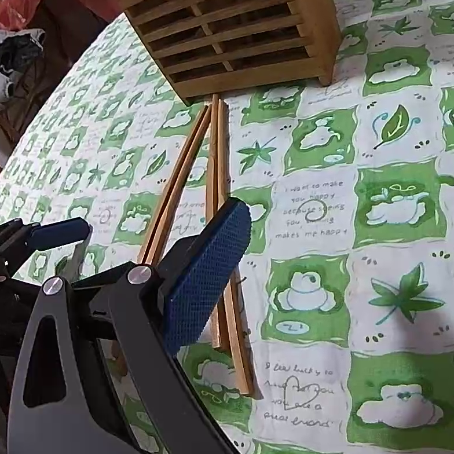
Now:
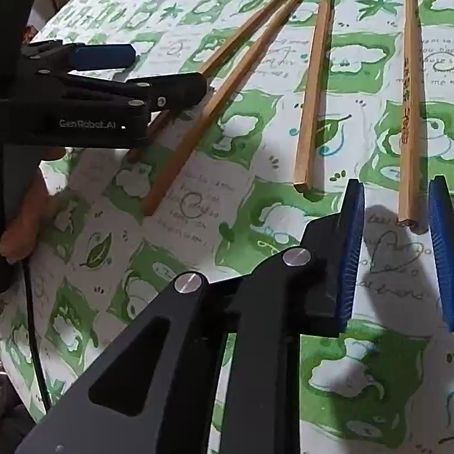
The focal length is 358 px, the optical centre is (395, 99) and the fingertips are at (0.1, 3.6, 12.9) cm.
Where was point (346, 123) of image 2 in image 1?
[243, 285]
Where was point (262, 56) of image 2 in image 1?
[171, 224]
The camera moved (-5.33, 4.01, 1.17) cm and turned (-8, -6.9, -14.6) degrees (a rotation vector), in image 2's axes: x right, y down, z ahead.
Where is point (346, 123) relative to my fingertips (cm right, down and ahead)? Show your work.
In image 1: (243, 285)
Lens distortion: too large to triangulate
Depth ≈ 15.7 cm
Right of the camera = (x - centre x) · depth / focal length = (346 - 395) · 15.7 / 358 = -2.1 cm
Down from the camera = (y - centre y) · depth / focal length = (123 - 99) · 15.7 / 358 = 1.1 cm
From the fingertips = (right, down, depth) - fingertips = (-2.1, 1.1, 15.7) - (0.1, 3.6, 12.9) = (-2.2, -2.5, 2.8) cm
Would the fingertips close on that exact spot? no
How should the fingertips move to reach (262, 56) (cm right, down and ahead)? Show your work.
In image 1: (171, 224)
Lens distortion: too large to triangulate
Depth ≈ 19.6 cm
Right of the camera ≈ -7.8 cm
Down from the camera ≈ -2.5 cm
From the fingertips = (right, down, depth) - fingertips = (-7.8, -2.5, 19.6) - (0.1, 3.6, 12.9) = (-7.9, -6.1, 6.7) cm
Would the fingertips close on that exact spot? no
